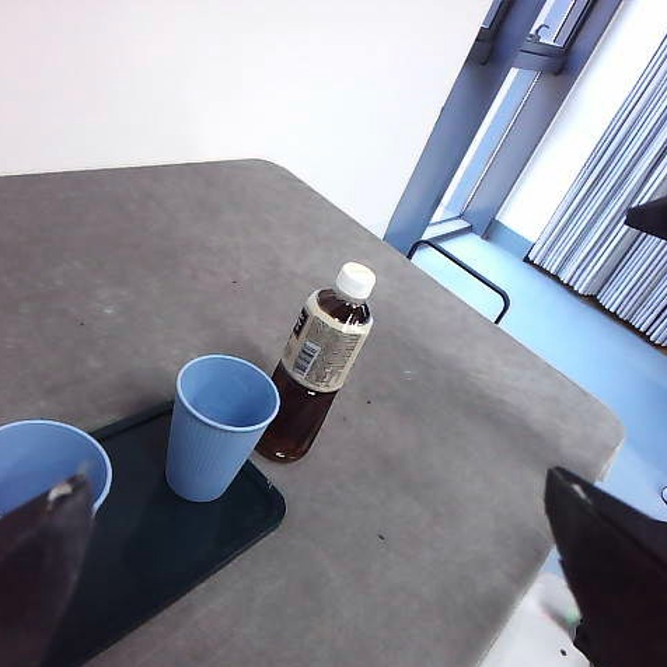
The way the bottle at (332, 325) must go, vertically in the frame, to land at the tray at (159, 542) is down.
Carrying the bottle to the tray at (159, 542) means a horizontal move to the left in the frame.
